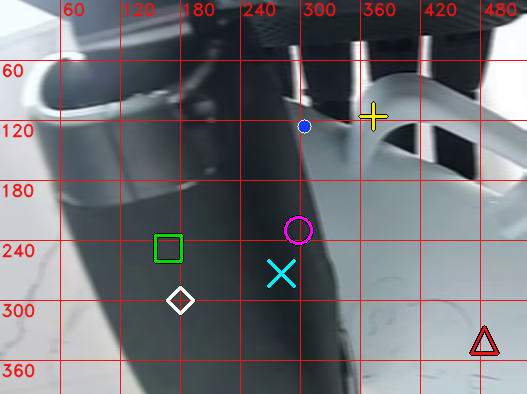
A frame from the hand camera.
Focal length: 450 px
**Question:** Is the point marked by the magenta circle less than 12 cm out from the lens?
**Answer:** yes

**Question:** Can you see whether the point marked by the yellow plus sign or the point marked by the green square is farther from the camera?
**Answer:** point marked by the yellow plus sign

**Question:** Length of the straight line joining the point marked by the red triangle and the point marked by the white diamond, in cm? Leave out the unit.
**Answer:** 10.1

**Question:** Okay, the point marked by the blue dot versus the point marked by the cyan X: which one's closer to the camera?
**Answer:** point marked by the cyan X

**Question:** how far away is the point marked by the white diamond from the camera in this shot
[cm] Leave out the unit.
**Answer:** 6.9

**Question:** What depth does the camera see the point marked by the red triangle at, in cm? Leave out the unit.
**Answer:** 12.8

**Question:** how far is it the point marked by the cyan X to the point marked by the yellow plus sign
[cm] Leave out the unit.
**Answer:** 5.2

